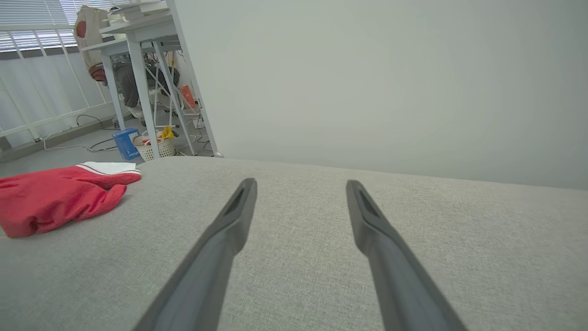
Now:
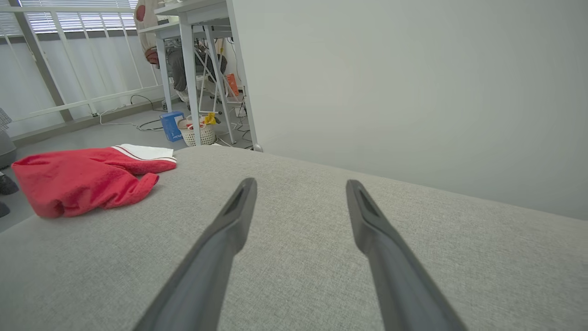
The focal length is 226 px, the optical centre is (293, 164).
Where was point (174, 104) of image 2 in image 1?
[126, 121]
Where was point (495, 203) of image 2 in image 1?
[402, 174]
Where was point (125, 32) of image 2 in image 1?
[64, 49]
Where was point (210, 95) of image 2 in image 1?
[165, 109]
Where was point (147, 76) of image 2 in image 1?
[93, 94]
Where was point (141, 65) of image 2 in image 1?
[86, 83]
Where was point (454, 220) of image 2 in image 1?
[368, 188]
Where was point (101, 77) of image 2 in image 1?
[41, 99]
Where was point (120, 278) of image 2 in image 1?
[106, 268]
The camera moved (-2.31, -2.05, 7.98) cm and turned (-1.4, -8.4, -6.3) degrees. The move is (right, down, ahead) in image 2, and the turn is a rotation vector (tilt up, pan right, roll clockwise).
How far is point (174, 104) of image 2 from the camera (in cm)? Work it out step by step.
Same point in image 1: (126, 121)
Lens distortion: small
With the camera's turn undone = (126, 121) rotated by (1.4, 8.4, 6.3) degrees = (177, 104)
Disparity in x = 177 - 174 = 3 px, too small to triangulate
Depth ≈ 279.0 cm
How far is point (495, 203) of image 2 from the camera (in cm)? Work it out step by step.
Same point in image 1: (402, 174)
Lens distortion: too large to triangulate
Depth ≈ 30.7 cm
